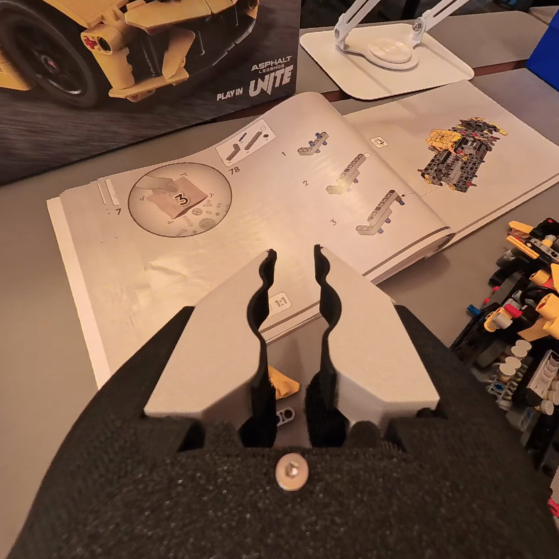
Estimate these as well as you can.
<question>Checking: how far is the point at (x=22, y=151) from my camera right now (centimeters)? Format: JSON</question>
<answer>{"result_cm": 23.2}</answer>
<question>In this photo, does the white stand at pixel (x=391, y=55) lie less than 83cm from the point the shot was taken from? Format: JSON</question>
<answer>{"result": true}</answer>
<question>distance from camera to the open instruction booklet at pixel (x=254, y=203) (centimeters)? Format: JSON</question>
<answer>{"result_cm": 24.4}</answer>
